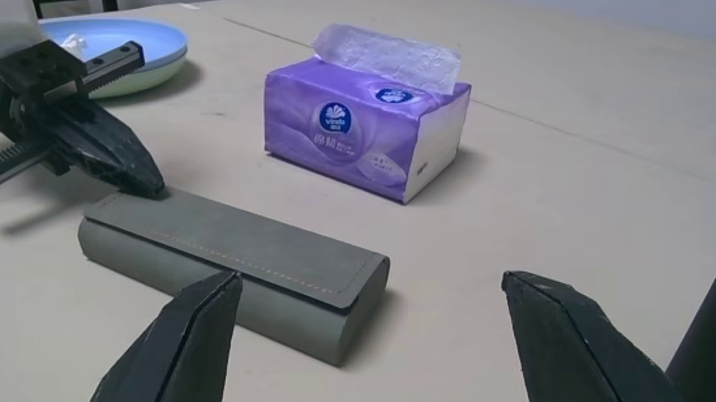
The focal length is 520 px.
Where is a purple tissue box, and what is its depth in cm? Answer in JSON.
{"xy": [367, 125], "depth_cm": 32.7}
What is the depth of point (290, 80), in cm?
34.8
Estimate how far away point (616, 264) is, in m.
0.298
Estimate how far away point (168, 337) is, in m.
0.092
